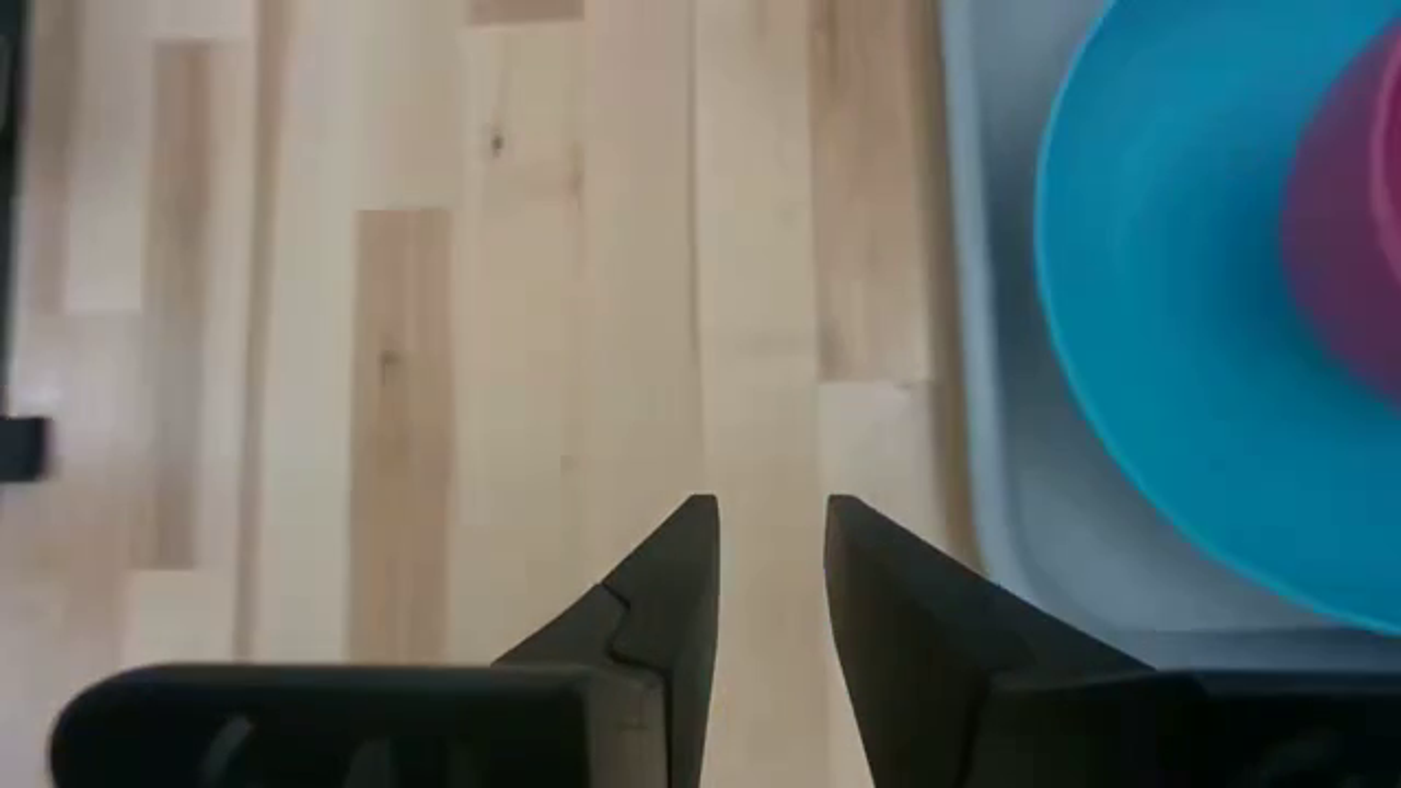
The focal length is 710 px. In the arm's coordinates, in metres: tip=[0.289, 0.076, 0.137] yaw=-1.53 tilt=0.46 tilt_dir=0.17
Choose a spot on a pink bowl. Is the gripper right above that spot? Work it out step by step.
Pink bowl: at (1345, 178)
Spot straight below the gripper: (758, 489)
Offset right in the image ~ 0.156 m
Offset up in the image ~ 0.085 m
Image right, in the arm's axes = (cos(yaw), sin(yaw)) = (cos(-1.53), sin(-1.53)) = (0.041, -0.999)
Image up, in the arm's axes = (-sin(yaw), cos(yaw)) = (0.999, 0.041)
Move = offset right * image right + offset up * image up = 0.156 * (0.041, -0.999) + 0.085 * (0.999, 0.041) = (0.091, -0.152) m
Goal = tip + move = (0.289, 0.076) + (0.091, -0.152) = (0.380, -0.076) m
Distance to move = sqrt(0.091**2 + (-0.152)**2) = 0.177 m
Lined up (within 0.02 m)? 0.177 >= 0.02, so no
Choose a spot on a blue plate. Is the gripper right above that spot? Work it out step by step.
Blue plate: at (1253, 441)
Spot straight below the gripper: (758, 489)
Offset right in the image ~ 0.166 m
Offset up in the image ~ 0.017 m
Image right, in the arm's axes = (cos(yaw), sin(yaw)) = (cos(-1.53), sin(-1.53)) = (0.041, -0.999)
Image up, in the arm's axes = (-sin(yaw), cos(yaw)) = (0.999, 0.041)
Move = offset right * image right + offset up * image up = 0.166 * (0.041, -0.999) + 0.017 * (0.999, 0.041) = (0.024, -0.165) m
Goal = tip + move = (0.289, 0.076) + (0.024, -0.165) = (0.313, -0.089) m
Distance to move = sqrt(0.024**2 + (-0.165)**2) = 0.167 m
Lined up (within 0.02 m)? 0.167 >= 0.02, so no
